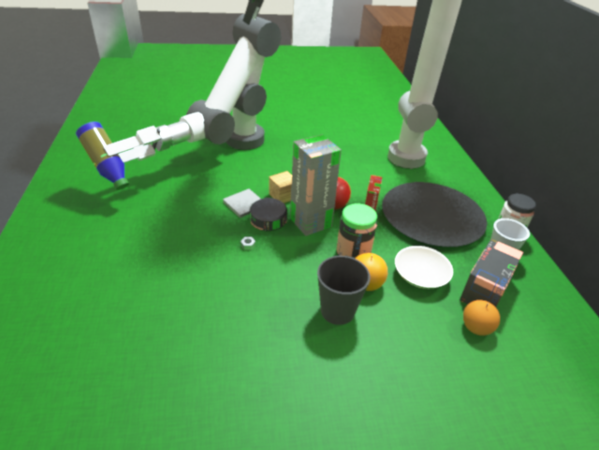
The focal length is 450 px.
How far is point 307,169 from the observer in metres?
0.891

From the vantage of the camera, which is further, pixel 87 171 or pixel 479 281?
pixel 87 171

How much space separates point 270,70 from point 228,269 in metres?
1.078

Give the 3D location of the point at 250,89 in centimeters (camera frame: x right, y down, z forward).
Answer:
(-12.7, -35.0, 116.0)

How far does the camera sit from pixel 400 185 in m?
1.136

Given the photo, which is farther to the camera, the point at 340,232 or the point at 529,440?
the point at 340,232

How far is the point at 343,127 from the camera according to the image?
4.605 feet

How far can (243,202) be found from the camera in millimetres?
1058

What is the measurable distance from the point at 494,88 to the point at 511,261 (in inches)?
29.89

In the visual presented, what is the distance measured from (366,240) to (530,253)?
15.50 inches

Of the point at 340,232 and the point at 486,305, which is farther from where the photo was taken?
the point at 340,232

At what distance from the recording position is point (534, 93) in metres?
1.198

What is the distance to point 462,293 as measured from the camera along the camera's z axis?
85.2 centimetres

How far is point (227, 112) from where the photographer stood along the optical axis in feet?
3.742

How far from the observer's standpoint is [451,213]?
1076 mm

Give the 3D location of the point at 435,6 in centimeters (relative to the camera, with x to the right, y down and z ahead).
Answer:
(30.8, -49.4, 100.0)

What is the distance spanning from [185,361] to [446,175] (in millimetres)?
839
